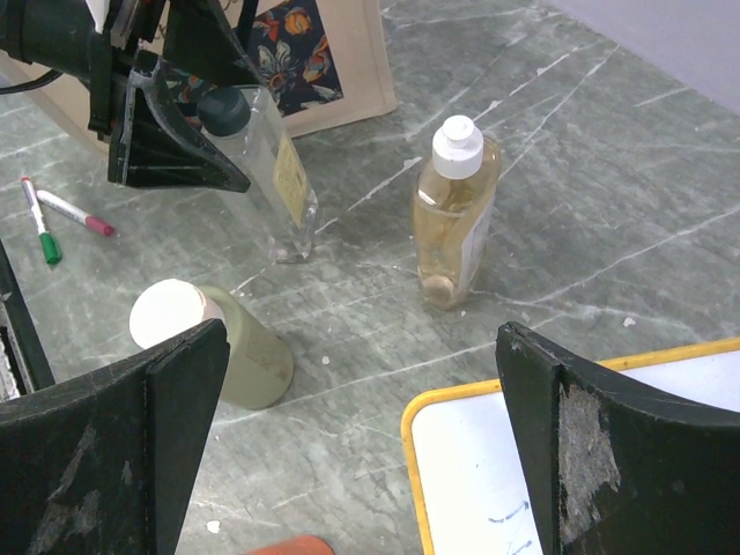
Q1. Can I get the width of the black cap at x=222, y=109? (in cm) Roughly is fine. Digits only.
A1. 3

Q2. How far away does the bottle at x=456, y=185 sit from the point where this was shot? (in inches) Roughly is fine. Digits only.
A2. 11

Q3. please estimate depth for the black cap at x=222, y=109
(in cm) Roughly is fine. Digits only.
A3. 31

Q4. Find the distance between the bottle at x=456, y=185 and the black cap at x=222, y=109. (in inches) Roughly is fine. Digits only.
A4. 7

